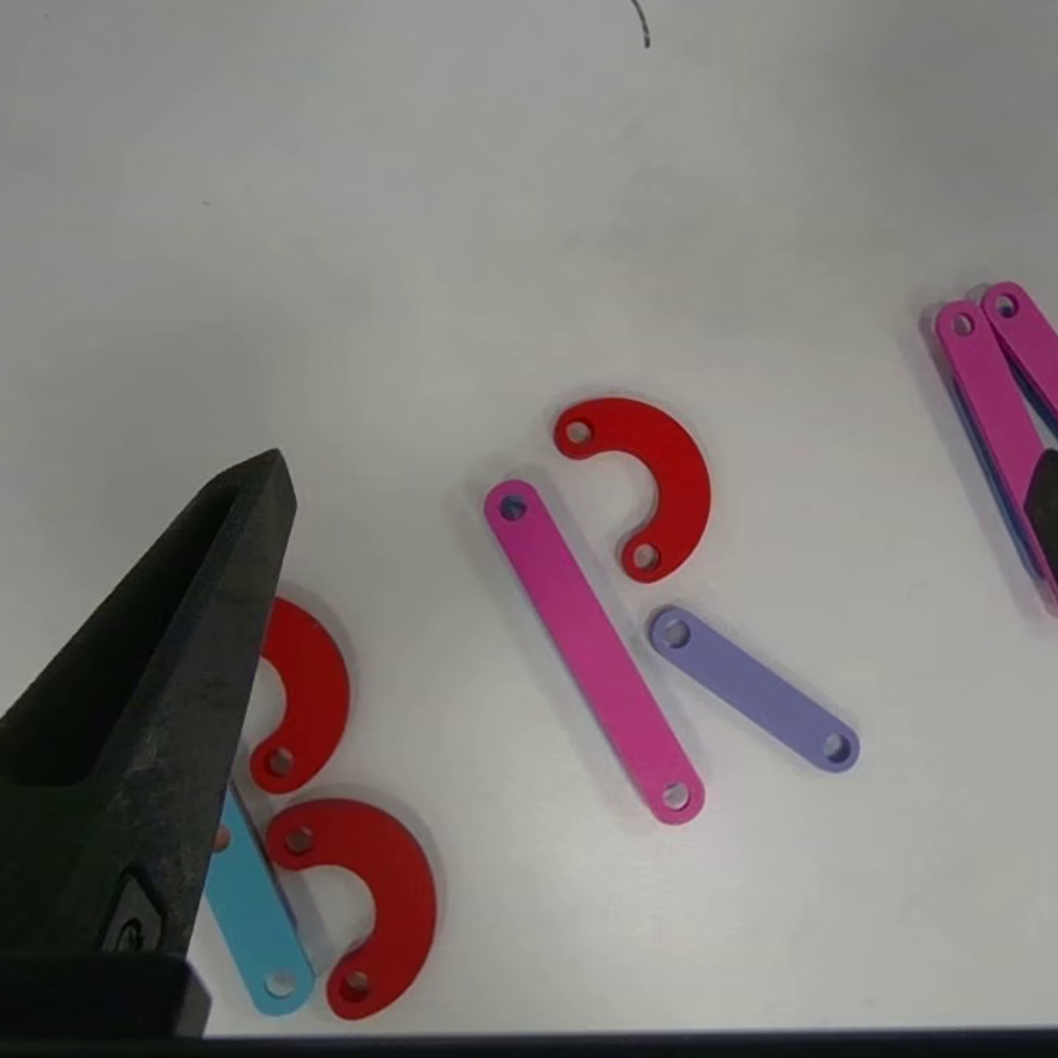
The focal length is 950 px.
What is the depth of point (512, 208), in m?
0.354
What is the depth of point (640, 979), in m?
0.327
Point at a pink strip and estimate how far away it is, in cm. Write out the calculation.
Position in the image: (625, 709)
Opposite edges: (498, 484), (689, 820)
Apparent span = sqrt((689 - 498)**2 + (820 - 484)**2) = 386 px
Physical span ~ 13.2 cm
Distance from the camera = focal length * physical span / apparent span = 950 * 13.2 / 386 = 32.5 cm
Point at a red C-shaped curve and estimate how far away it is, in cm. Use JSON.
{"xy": [606, 425], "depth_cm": 34.5}
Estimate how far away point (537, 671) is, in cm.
33.5
